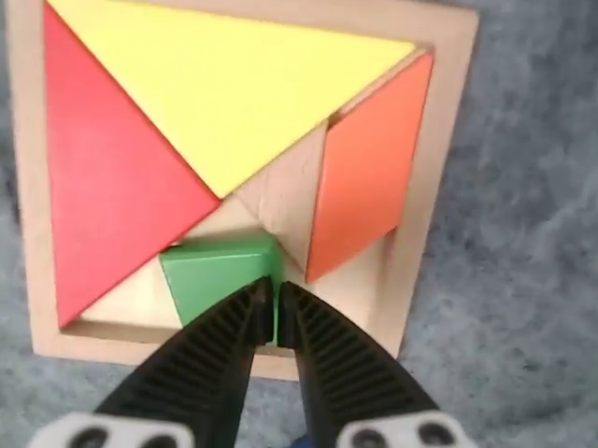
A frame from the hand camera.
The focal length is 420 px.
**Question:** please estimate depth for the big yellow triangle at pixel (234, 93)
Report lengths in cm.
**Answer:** 11.7

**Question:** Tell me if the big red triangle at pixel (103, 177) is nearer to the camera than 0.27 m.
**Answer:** Yes

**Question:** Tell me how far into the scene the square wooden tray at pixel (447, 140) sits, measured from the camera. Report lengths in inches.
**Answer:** 4.9

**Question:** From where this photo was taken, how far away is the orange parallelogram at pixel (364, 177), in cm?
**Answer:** 12.4

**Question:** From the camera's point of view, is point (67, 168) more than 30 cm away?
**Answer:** No

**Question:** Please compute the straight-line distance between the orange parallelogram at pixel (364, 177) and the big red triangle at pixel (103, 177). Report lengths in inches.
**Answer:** 3.0

